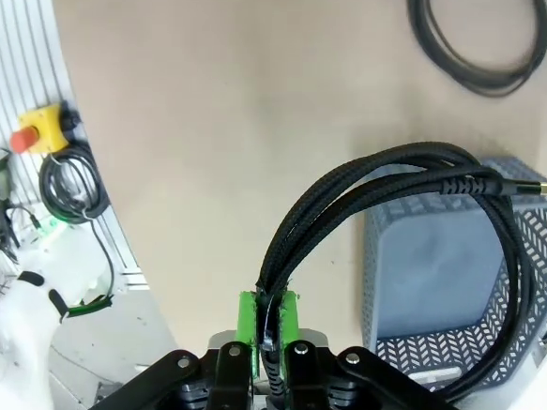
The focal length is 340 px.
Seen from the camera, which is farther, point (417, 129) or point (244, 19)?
point (417, 129)

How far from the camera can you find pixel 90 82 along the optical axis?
1.039 ft

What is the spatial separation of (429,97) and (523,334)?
12.46 inches

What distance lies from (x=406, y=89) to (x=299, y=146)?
4.88 inches

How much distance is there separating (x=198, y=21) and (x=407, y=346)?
1.637ft

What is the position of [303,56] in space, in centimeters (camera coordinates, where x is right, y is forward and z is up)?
(2.8, 29.7, 13.9)

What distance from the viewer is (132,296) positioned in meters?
1.778

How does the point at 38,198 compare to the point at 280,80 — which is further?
the point at 38,198

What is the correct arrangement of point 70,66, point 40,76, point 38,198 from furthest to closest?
point 38,198 → point 40,76 → point 70,66

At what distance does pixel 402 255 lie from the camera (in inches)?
15.58

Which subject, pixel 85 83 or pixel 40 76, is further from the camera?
pixel 40 76

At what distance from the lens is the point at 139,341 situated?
6.505 ft

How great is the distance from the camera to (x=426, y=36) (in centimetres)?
26.6

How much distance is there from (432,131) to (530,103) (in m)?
0.133

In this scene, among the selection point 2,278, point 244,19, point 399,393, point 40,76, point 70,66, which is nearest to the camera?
point 399,393

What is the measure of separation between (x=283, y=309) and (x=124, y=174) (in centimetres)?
31.0

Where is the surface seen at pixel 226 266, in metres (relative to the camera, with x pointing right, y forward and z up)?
(-0.060, 0.429, -0.080)

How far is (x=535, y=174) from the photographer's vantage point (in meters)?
0.275

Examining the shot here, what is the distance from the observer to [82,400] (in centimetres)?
266.5

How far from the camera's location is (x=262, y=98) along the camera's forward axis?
321 mm

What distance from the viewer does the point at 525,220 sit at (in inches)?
12.90

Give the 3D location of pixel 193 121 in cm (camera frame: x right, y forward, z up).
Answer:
(-8.2, 33.6, 8.7)

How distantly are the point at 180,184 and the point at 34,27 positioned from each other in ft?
1.310
